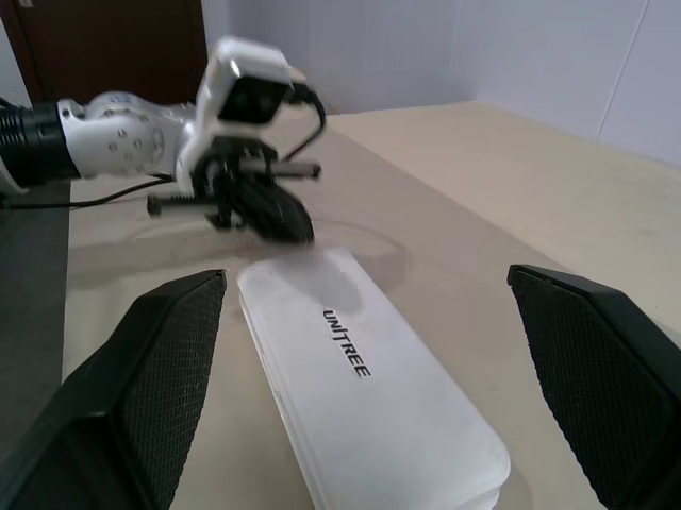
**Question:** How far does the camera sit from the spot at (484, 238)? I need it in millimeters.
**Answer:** 428 millimeters

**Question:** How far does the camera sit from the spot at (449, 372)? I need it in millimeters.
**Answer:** 259 millimeters

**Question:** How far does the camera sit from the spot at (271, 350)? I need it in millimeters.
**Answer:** 252 millimeters

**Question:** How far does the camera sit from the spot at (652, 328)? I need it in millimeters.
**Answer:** 67 millimeters

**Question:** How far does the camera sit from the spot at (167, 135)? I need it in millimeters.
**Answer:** 322 millimeters

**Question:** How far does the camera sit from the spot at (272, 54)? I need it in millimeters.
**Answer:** 264 millimeters

